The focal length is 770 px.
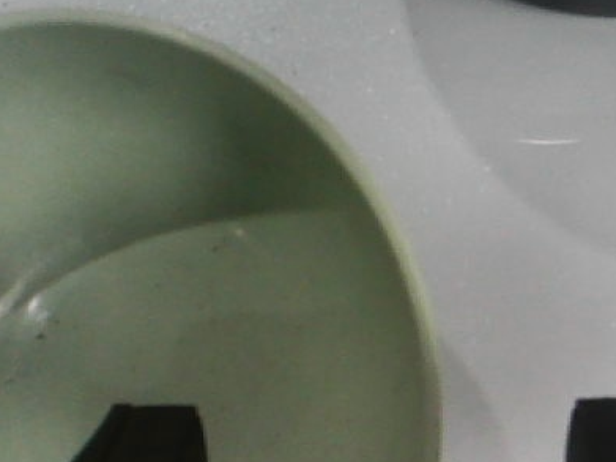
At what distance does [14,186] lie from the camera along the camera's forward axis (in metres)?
0.178

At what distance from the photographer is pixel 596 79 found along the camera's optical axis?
187 millimetres

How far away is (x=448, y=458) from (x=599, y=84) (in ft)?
0.318

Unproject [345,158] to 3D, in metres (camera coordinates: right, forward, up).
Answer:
(0.007, 0.135, 0.013)

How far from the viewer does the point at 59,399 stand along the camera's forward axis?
7.46 inches

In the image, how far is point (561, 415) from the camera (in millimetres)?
176

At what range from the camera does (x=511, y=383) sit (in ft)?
0.584

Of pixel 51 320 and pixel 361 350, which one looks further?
pixel 51 320

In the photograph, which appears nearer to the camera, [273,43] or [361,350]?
[361,350]

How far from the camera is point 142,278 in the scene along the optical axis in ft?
0.629

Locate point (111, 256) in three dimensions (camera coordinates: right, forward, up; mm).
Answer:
(-48, 193, -6)

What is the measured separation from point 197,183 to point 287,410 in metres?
0.057

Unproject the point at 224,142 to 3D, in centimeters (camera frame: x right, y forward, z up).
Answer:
(-1.7, 16.3, 1.8)

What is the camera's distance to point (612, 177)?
0.599ft

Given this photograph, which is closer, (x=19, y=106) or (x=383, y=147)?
(x=19, y=106)

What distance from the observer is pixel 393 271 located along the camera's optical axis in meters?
0.135

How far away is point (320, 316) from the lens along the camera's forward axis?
18.3 centimetres

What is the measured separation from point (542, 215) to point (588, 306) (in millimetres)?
24

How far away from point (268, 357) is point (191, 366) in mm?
19

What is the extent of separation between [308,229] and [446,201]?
4.0 centimetres
